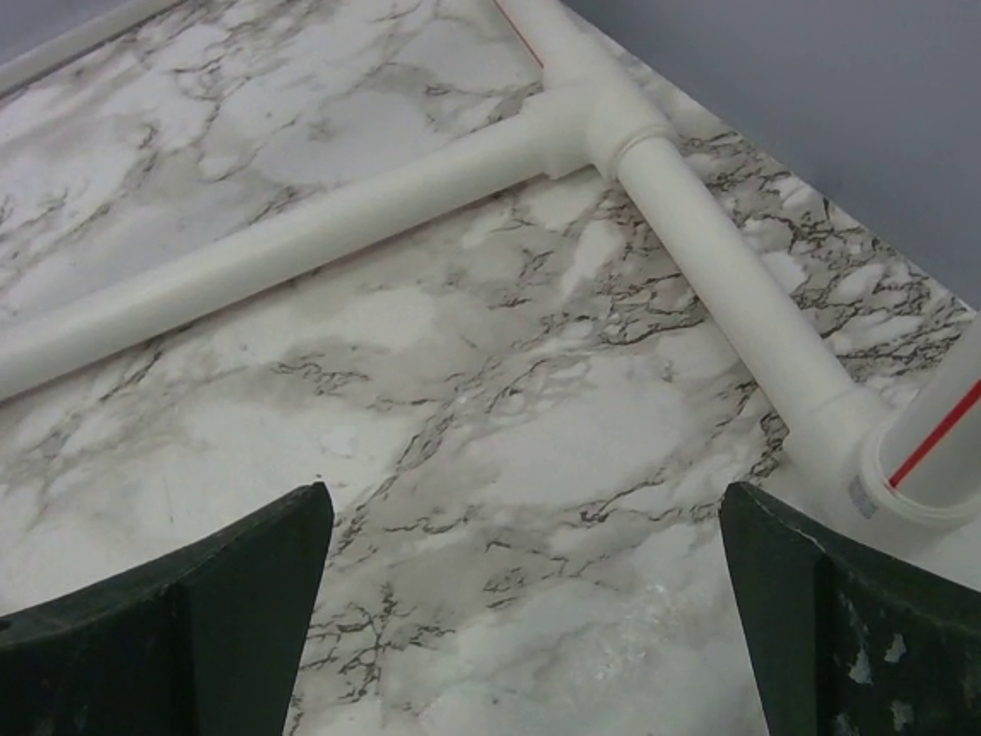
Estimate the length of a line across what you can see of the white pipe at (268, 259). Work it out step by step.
Physical span ~ 2.4 cm
Edges: (254, 225), (278, 282)
Span in pixels = sqrt((278 - 254)**2 + (282 - 225)**2) = 62 px
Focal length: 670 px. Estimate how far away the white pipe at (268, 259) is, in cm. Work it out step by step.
Depth = focal length * physical span / span in pixels = 670 * 2.4 / 62 = 25.9 cm
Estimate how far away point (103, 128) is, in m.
0.35
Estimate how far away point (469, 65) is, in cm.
33.7
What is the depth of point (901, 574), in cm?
9.1
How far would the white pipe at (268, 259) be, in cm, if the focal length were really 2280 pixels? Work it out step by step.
Depth = focal length * physical span / span in pixels = 2280 * 2.4 / 62 = 88.3 cm
